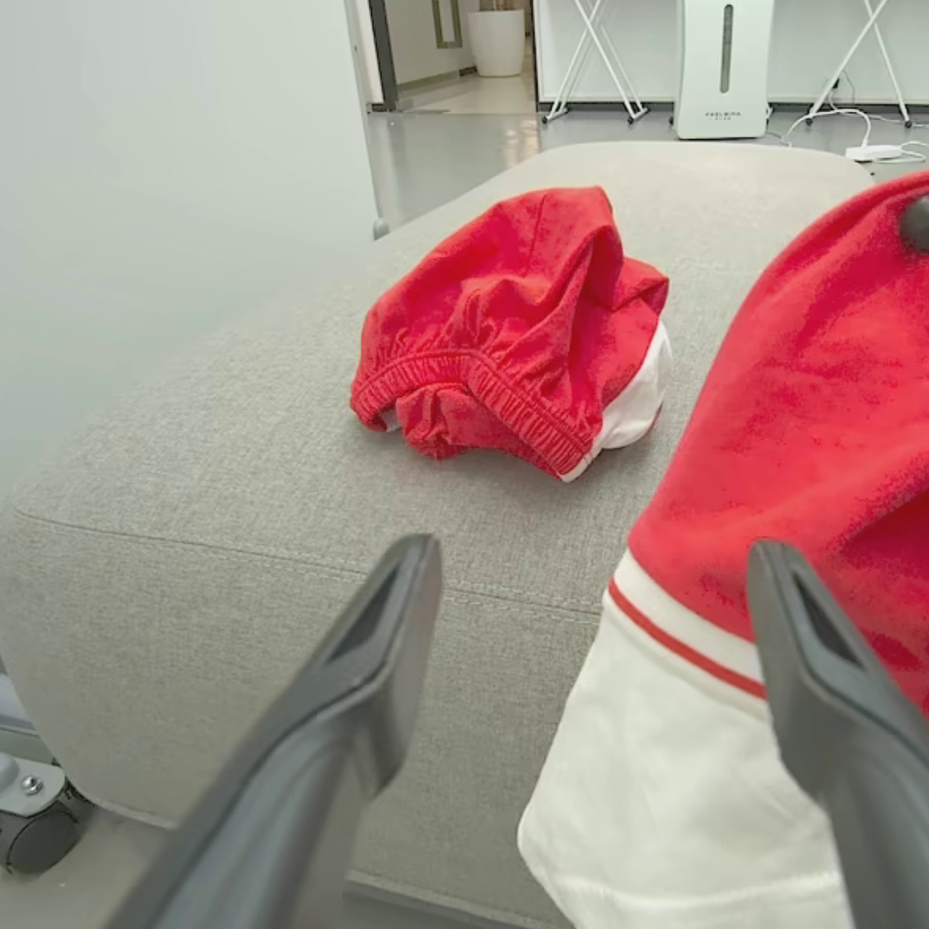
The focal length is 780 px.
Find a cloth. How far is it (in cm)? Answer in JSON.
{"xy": [510, 338], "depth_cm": 34.5}
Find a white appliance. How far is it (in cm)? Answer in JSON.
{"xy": [727, 74], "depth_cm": 300.2}
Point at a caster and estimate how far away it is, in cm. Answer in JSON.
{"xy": [26, 839], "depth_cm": 57.0}
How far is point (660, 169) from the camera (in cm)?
96.4
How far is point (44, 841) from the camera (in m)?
0.583
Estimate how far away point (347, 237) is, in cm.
122.8
